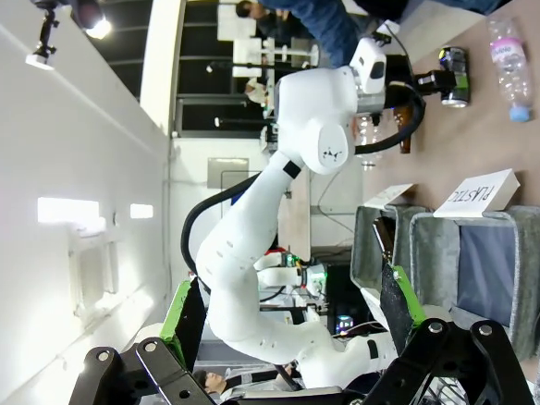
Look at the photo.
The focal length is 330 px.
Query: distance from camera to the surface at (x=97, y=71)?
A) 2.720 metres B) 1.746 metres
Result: A
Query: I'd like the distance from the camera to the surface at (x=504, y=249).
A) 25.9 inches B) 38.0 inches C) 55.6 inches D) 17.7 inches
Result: D
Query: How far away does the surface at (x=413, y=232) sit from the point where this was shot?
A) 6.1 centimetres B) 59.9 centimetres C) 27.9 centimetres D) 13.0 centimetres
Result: B
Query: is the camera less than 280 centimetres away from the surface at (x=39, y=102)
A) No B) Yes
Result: B
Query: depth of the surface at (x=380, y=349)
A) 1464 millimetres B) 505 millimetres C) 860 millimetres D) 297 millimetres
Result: C
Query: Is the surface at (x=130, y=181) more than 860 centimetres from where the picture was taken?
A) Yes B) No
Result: B
